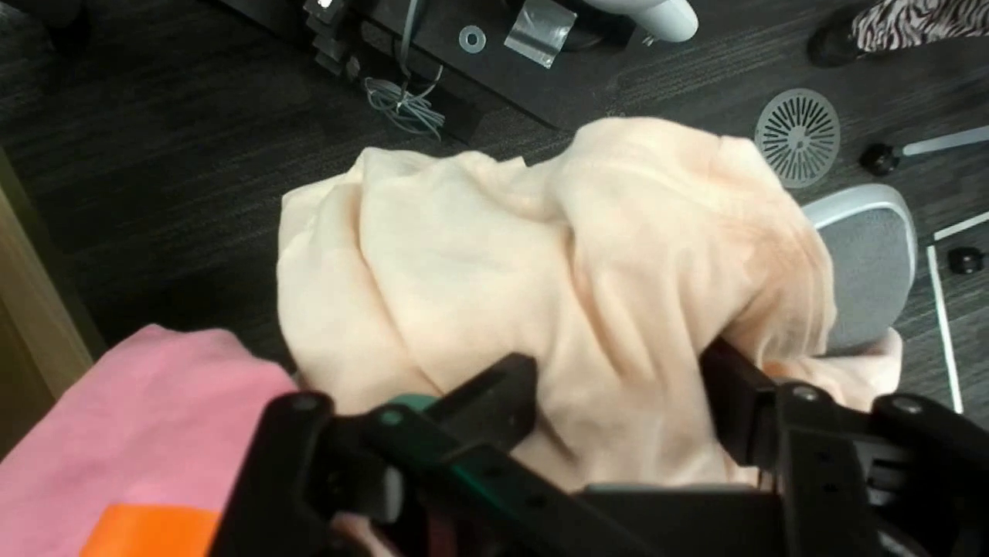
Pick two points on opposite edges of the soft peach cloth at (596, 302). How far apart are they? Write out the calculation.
Actual size ≈ 14.6 cm
Opposite edges: (280, 315), (832, 294)
Size in the image = sqrt((832 - 280)^2 + (315 - 294)^2) = 552 px
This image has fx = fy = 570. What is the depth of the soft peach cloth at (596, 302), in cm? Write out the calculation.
Distance from the camera = focal length * actual size / size in the image = 570 * 14.6 / 552 = 15.1 cm
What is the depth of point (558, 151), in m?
1.234
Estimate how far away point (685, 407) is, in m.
0.141
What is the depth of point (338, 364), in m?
0.147
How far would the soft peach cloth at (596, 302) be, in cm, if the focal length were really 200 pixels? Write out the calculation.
Distance from the camera = focal length * actual size / size in the image = 200 * 14.6 / 552 = 5.3 cm
